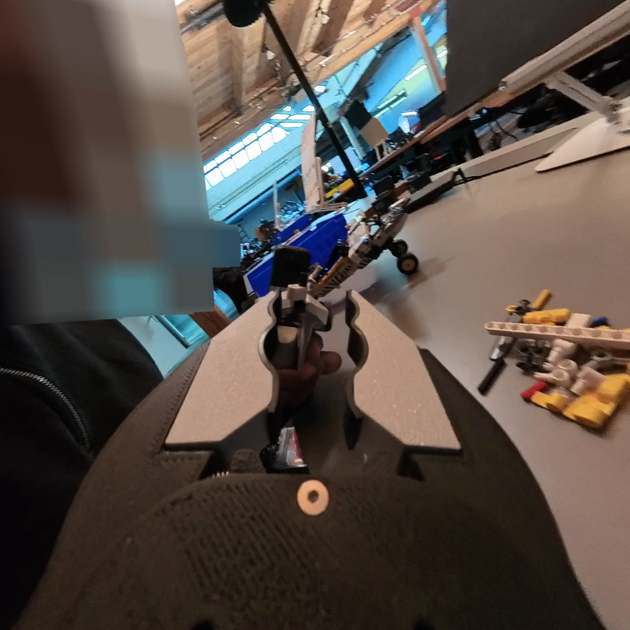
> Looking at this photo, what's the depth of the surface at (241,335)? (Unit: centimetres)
9.7cm
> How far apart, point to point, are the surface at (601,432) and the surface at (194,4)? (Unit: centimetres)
486.3cm
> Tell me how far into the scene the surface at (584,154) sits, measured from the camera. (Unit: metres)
0.371m
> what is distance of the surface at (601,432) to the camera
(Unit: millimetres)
130mm
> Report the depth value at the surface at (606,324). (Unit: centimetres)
17.0cm
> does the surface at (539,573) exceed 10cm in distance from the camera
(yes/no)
no
